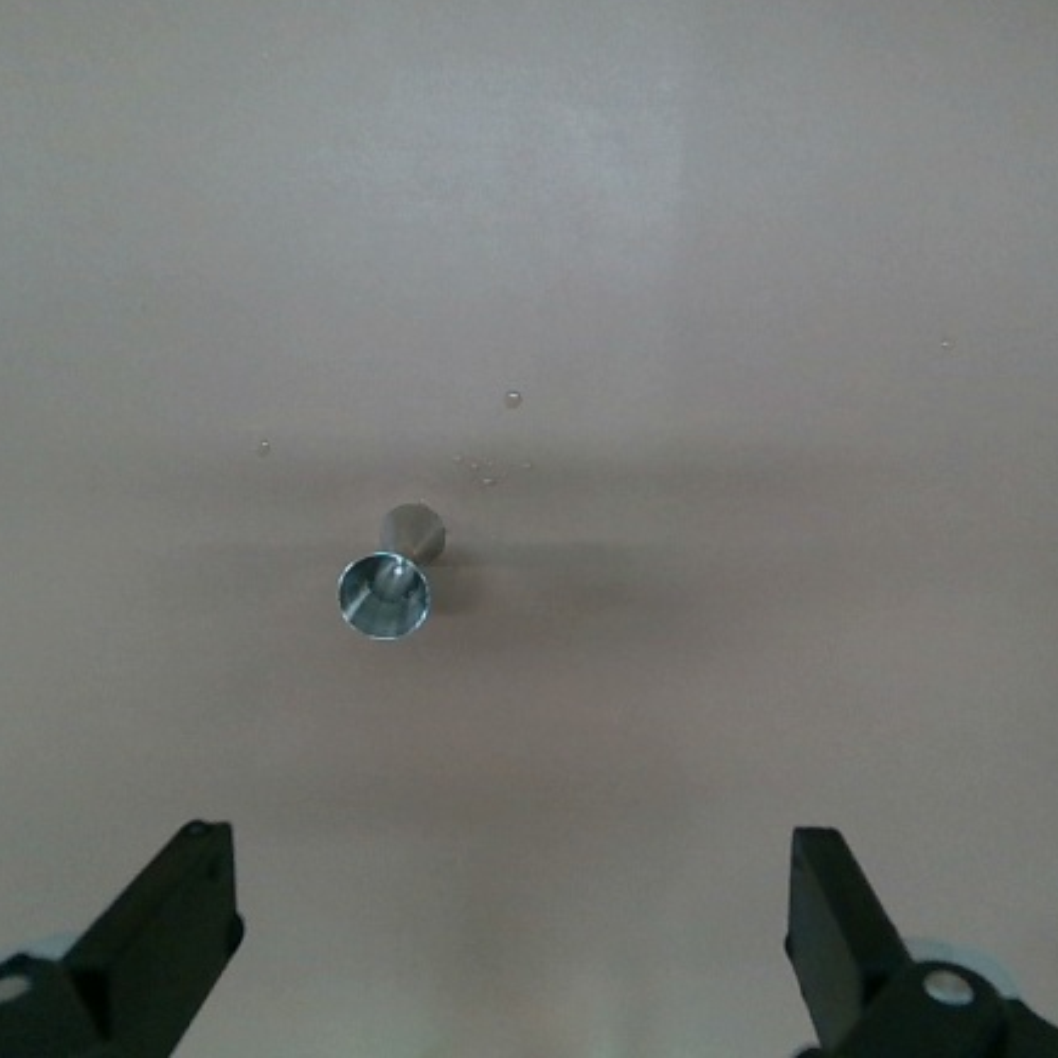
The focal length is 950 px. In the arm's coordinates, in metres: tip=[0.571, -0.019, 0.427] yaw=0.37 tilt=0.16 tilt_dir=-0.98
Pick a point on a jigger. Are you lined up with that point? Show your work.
Jigger: pixel (383, 589)
Spot straight below the gripper: (534, 415)
Gap right in the image ≈ -0.080 m
Gap up in the image ≈ -0.070 m
Image right, in the arm's axes = (cos(yaw), sin(yaw)) = (cos(0.37), sin(0.37)) = (0.932, 0.362)
Image up, in the arm's axes = (-sin(yaw), cos(yaw)) = (-0.362, 0.932)
Move = gap right * image right + gap up * image up = -0.080 * (0.932, 0.362) + (-0.070) * (-0.362, 0.932) = (-0.049, -0.094) m
Goal = tip + move = (0.571, -0.019) + (-0.049, -0.094) = (0.522, -0.113) m
Distance to move = sqrt((-0.049)^2 + (-0.094)^2) = 0.106 m
Lined up (within 0.02 m)? 0.106 >= 0.02, so no
